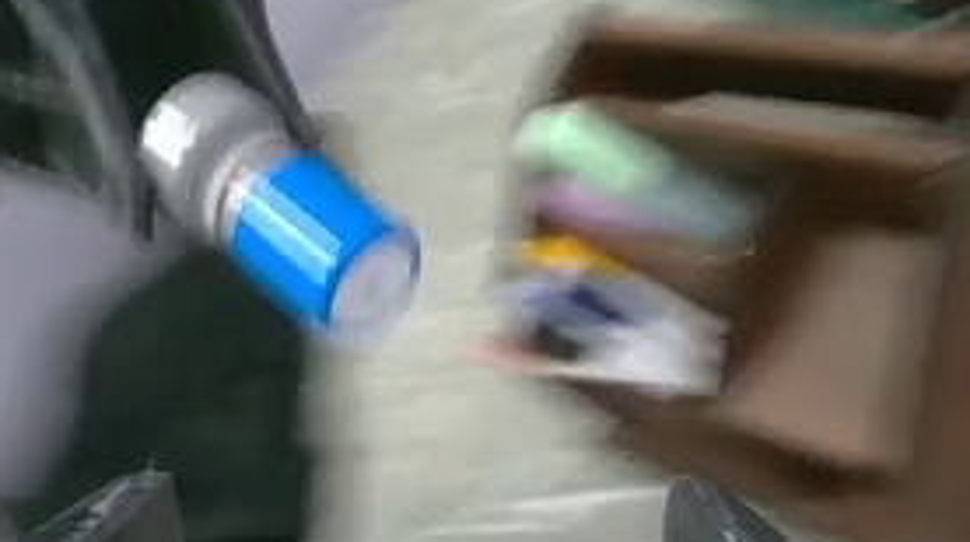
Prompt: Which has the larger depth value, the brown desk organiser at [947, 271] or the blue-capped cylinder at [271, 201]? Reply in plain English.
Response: Given the brown desk organiser at [947, 271] and the blue-capped cylinder at [271, 201], the farther one from the lens is the brown desk organiser.

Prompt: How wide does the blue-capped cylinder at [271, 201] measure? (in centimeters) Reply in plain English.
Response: In reality, the blue-capped cylinder at [271, 201] is 2.9 cm wide.

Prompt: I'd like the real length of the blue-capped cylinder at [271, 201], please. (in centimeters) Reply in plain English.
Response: A ruler laid along the blue-capped cylinder at [271, 201] would read about 7.1 cm.

